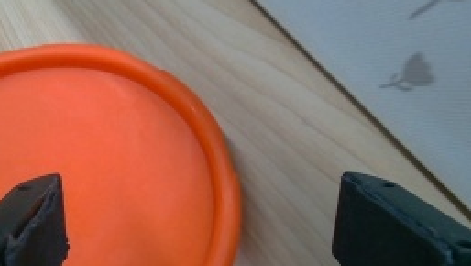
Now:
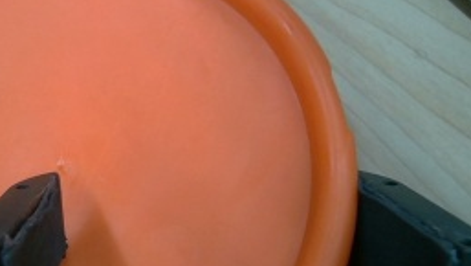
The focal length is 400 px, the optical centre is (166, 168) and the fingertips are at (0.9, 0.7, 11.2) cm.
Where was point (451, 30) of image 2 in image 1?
[329, 103]
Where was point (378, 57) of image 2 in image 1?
[275, 125]
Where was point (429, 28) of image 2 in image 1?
[313, 102]
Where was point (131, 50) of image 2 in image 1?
[95, 127]
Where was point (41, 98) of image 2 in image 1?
[31, 162]
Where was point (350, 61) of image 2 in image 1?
[255, 128]
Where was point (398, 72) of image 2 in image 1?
[289, 135]
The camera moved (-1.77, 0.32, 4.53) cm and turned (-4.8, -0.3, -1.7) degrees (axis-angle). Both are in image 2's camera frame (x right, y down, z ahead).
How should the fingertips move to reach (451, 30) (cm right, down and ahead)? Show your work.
Match in image 1: (329, 103)
Lens distortion: small
With the camera's turn undone = (329, 103) rotated by (4.8, 0.3, 1.7) degrees = (337, 73)
Disparity in x = 337 - 451 = -114 px
Pixels from centre = 337 - 166 = 171 px
Depth = (focal length * move right - pixels from centre * move ahead) / disparity = (400 * (-1.77) - 171 * 4.53) / (-114) = (-708 - 774.63) / (-114) = -1482.63 / (-114) = 13.0 cm
Right of the camera = (x - centre x) * depth / focal length = (451 - 166) * 13.0 / 400 = 9.3 cm
Down from the camera = (y - centre y) * depth / focal length = (30 - 168) * 13.0 / 400 = -4.5 cm
From the fingertips = (right, down, depth) - fingertips = (9.3, -4.5, 13.0) - (0.9, 0.7, 11.2) = (8.4, -5.2, 1.8) cm
Between the fingers? no
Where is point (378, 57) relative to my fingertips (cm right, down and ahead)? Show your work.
Match in image 1: (275, 125)
Lens distortion: small
With the camera's turn undone = (275, 125) rotated by (4.8, 0.3, 1.7) degrees = (280, 94)
Disparity in x = 280 - 378 = -98 px
Pixels from centre = 280 - 166 = 114 px
Depth = (focal length * move right - pixels from centre * move ahead) / disparity = (400 * (-1.77) - 114 * 4.53) / (-98) = (-708 - 516.42) / (-98) = -1224.42 / (-98) = 12.5 cm
Right of the camera = (x - centre x) * depth / focal length = (378 - 166) * 12.5 / 400 = 6.6 cm
Down from the camera = (y - centre y) * depth / focal length = (57 - 168) * 12.5 / 400 = -3.5 cm
From the fingertips = (right, down, depth) - fingertips = (6.6, -3.5, 12.5) - (0.9, 0.7, 11.2) = (5.7, -4.2, 1.3) cm
Between the fingers? no
